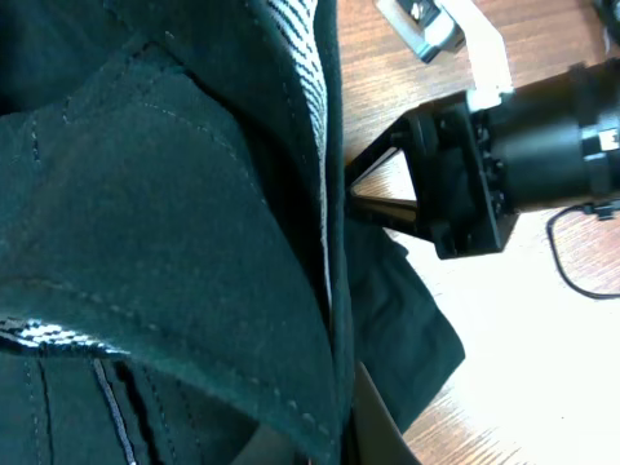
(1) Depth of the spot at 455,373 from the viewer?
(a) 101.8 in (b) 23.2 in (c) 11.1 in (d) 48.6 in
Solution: (c)
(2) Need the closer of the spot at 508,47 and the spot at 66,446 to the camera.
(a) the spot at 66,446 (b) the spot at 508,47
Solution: (a)
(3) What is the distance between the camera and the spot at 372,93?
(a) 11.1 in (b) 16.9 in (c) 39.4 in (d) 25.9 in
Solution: (a)
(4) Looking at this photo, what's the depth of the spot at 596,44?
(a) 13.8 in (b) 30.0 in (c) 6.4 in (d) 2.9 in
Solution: (a)
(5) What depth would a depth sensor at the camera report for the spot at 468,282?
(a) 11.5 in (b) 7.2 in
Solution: (a)
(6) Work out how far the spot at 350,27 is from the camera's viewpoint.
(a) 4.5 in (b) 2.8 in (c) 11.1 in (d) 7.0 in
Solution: (c)
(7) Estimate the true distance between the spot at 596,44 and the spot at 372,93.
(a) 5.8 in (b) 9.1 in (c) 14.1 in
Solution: (b)
